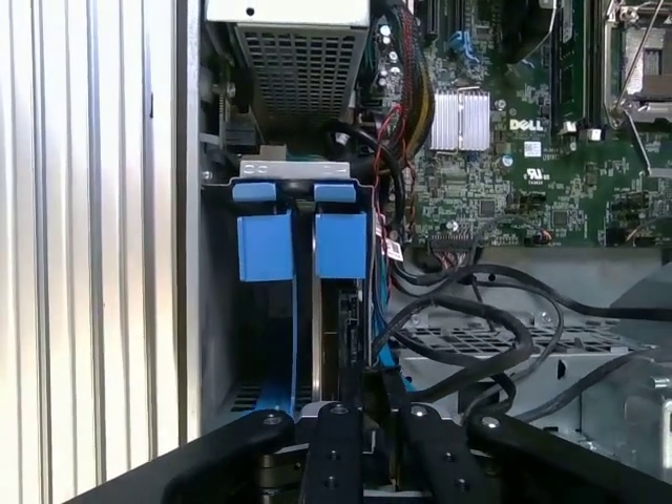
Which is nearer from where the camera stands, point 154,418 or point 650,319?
point 650,319

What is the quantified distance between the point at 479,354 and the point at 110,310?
0.257 m

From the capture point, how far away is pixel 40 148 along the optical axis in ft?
0.985

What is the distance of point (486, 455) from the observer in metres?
0.096

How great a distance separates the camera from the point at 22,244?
0.298m

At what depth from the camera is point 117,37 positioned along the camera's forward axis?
30.7 centimetres

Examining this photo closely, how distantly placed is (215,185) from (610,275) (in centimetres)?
32.7

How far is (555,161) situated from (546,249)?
0.070 m

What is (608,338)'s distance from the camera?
0.895 feet

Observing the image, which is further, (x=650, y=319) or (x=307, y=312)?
(x=650, y=319)

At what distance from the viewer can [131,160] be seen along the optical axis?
0.307 metres

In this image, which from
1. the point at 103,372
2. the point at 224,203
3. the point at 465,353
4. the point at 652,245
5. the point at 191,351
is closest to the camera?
the point at 191,351

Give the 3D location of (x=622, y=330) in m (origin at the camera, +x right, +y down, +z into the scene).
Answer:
(0.196, 0.050, 0.281)

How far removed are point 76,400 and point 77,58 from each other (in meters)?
0.251

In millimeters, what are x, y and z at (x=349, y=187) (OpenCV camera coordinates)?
(5, -28, 166)

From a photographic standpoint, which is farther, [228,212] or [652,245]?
[652,245]

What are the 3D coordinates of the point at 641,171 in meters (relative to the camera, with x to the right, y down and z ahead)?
(0.244, -0.069, 0.328)

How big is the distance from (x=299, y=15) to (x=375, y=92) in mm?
156

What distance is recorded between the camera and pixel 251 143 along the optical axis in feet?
0.605

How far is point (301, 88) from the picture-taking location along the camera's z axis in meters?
0.220

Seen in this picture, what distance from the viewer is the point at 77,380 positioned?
300 millimetres

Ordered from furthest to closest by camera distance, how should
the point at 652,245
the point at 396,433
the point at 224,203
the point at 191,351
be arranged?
1. the point at 652,245
2. the point at 224,203
3. the point at 191,351
4. the point at 396,433

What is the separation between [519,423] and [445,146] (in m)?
0.245
